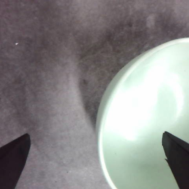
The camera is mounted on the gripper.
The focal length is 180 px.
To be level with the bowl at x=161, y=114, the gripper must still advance 6.0 centimetres.
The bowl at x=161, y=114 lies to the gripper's right.
